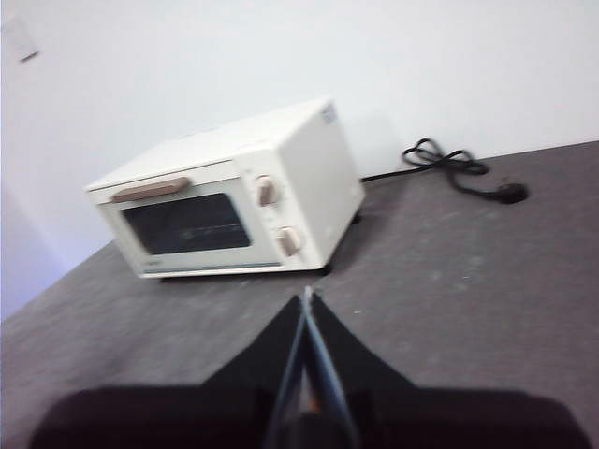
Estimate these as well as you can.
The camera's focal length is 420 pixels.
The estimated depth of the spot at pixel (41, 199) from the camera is 132 cm.
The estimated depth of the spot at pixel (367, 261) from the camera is 59 cm.
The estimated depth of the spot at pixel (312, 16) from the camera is 73 cm.
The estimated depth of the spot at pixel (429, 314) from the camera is 46 cm.
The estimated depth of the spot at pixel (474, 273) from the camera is 49 cm.
